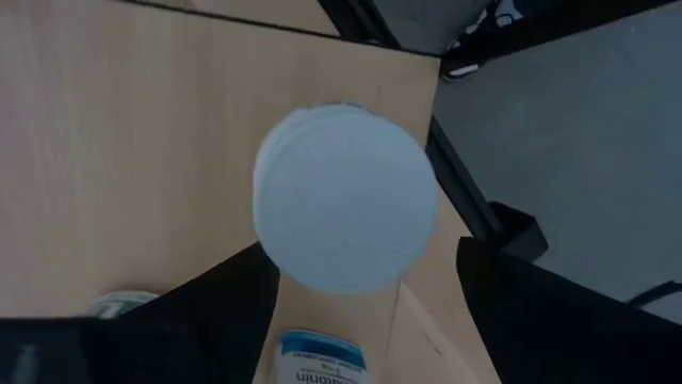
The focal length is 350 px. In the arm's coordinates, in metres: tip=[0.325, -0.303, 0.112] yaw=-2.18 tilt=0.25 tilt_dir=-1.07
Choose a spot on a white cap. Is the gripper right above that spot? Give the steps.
White cap: pixel (346, 192)
Spot straight below the gripper: (375, 255)
Gap right in the image ≈ -0.013 m
Gap up in the image ≈ 0.024 m
Image right, in the arm's axes = (cos(yaw), sin(yaw)) = (cos(-2.18), sin(-2.18)) = (-0.572, -0.820)
Image up, in the arm's axes = (-sin(yaw), cos(yaw)) = (0.820, -0.572)
Move = gap right × image right + gap up × image up = -0.013 × (-0.572, -0.820) + 0.024 × (0.820, -0.572) = (0.027, -0.003) m
New position = tip + move = (0.325, -0.303) + (0.027, -0.003) = (0.352, -0.306) m
Distance to move = √(0.027² + (-0.003)²) = 0.027 m
Lined up (within 0.02 m)? 0.027 ≥ 0.02, so no
